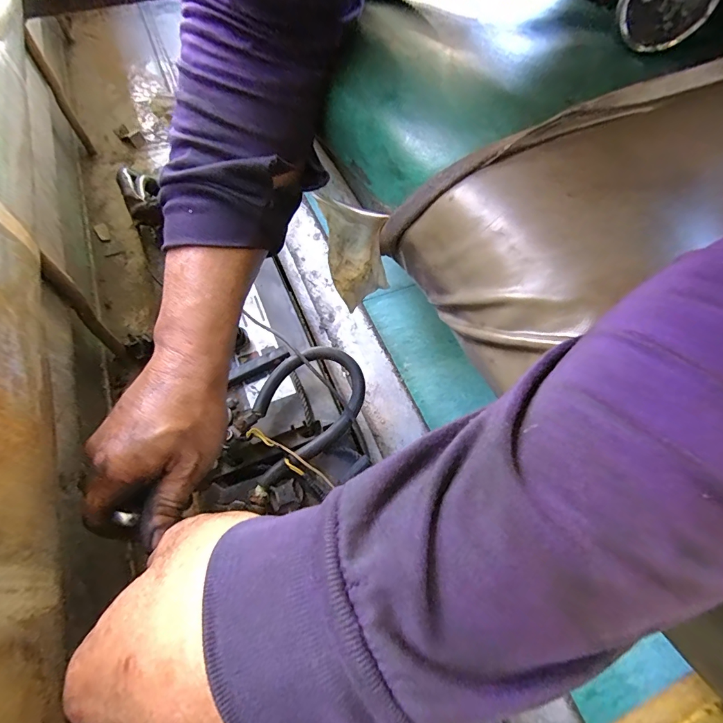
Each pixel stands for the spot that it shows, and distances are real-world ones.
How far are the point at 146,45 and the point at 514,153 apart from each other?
120.5 cm

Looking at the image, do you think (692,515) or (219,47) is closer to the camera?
(692,515)

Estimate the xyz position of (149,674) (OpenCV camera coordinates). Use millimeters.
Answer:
(-61, 90, 116)

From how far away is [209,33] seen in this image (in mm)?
248

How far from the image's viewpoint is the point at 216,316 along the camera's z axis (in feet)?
0.907

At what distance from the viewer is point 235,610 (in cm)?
10.5

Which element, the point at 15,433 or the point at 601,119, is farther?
the point at 601,119

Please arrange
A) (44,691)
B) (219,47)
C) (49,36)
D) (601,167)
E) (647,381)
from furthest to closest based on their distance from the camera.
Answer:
(49,36)
(219,47)
(601,167)
(44,691)
(647,381)

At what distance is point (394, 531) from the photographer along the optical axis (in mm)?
103

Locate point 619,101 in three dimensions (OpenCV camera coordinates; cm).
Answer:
(15.1, -15.1, 23.6)

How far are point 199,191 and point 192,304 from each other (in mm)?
74

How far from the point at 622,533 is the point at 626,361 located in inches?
2.01

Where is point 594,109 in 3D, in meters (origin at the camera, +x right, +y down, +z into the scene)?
(0.133, -0.144, 0.232)

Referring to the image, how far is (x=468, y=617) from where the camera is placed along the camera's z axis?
96mm

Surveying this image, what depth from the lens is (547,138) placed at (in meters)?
0.229

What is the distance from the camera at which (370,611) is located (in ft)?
0.304

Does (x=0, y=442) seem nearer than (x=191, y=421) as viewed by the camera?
Yes

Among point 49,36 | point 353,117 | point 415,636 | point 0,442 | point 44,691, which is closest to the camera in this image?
point 415,636

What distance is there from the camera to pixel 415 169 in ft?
0.840

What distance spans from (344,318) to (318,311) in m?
0.041

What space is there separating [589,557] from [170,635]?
0.116 metres

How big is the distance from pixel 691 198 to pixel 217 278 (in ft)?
0.925

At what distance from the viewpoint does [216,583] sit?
4.41 inches
